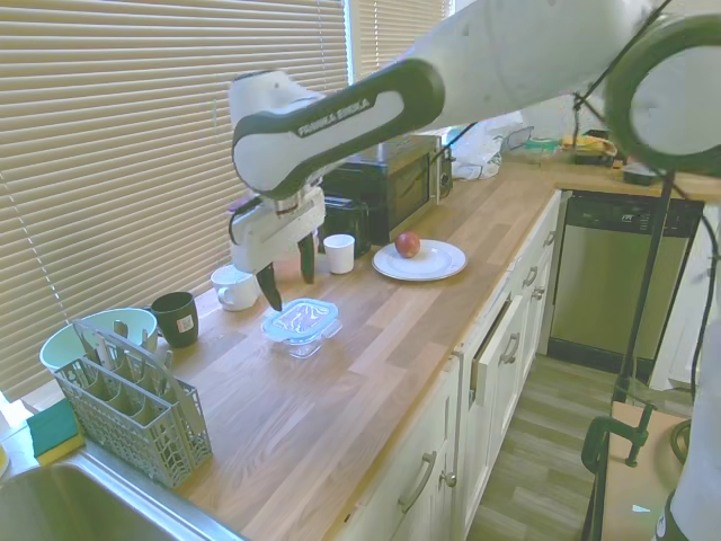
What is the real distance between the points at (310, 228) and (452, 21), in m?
0.406
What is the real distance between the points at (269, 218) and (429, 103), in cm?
31.9
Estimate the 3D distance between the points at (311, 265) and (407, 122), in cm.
40.5
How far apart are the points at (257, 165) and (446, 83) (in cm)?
21.7
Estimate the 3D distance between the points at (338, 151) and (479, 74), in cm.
15.3
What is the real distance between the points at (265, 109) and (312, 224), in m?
0.221
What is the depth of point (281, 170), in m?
0.492
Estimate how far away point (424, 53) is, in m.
0.416
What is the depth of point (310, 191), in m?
0.703
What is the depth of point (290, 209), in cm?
67.7
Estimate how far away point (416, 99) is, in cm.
41.5
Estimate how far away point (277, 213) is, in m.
0.666
